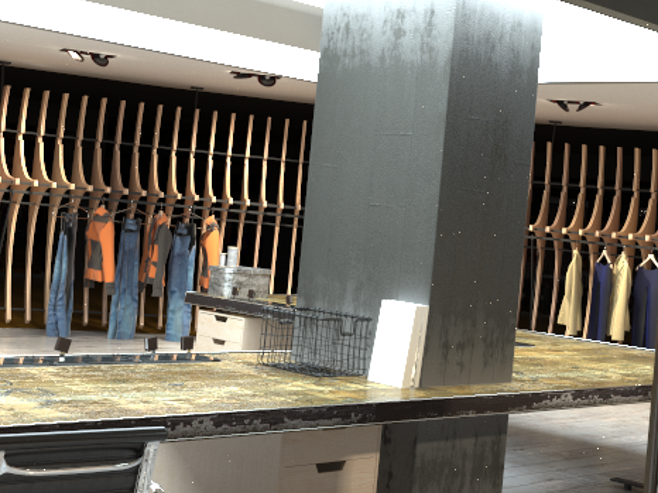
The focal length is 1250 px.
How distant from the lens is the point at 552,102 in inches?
477

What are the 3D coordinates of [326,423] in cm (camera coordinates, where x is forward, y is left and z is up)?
(479, 0, -66)

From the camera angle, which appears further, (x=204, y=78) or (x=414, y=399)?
(x=204, y=78)

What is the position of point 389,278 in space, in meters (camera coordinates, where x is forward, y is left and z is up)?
(5.76, -0.28, -0.15)

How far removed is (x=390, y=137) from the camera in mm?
5795

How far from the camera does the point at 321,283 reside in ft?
20.0

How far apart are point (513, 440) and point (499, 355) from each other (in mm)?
3067

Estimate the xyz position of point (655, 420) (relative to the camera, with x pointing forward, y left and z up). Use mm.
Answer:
(4119, -1091, -583)

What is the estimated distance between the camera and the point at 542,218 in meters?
13.8

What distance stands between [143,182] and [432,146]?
25.7m

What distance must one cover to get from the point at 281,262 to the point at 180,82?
1315 cm

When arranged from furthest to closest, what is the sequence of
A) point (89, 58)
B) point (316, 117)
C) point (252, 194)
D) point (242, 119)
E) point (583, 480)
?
point (252, 194), point (242, 119), point (89, 58), point (583, 480), point (316, 117)

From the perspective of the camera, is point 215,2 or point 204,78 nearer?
point 215,2

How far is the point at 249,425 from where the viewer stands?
454cm

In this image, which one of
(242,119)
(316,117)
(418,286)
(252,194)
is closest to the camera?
(418,286)

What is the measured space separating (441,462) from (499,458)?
41 centimetres

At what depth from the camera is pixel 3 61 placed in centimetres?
1358

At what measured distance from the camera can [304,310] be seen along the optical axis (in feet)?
19.6

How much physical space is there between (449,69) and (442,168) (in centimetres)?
44

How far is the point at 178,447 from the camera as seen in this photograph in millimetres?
5650

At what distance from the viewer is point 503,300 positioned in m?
5.91

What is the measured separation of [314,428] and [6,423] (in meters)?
1.20

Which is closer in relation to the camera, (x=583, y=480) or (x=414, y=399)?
(x=414, y=399)
